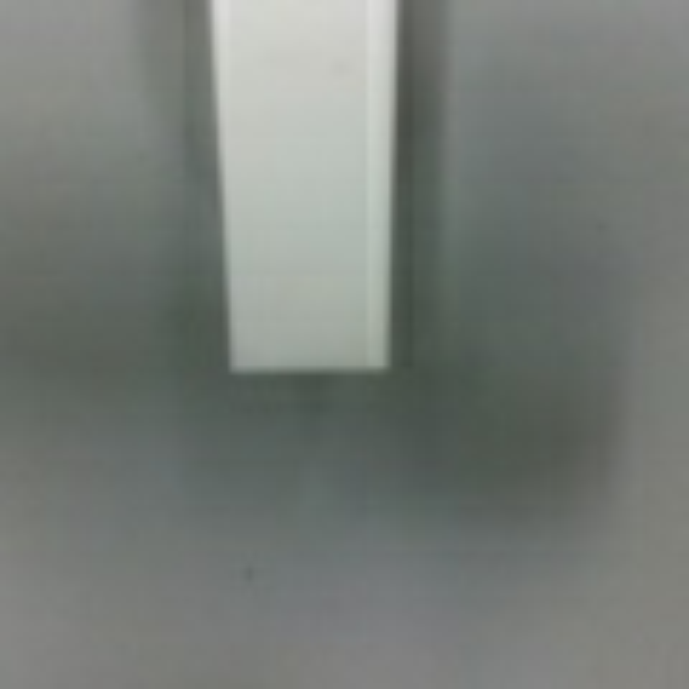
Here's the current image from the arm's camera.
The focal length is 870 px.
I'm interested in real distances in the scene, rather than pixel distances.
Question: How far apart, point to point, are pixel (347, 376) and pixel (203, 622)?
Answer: 5.7cm

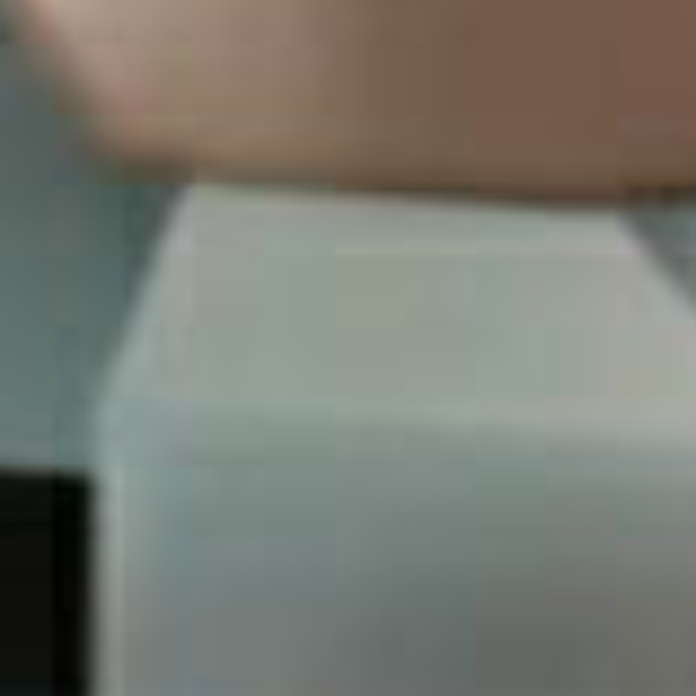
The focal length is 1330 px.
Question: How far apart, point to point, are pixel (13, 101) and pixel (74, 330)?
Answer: 3.0cm

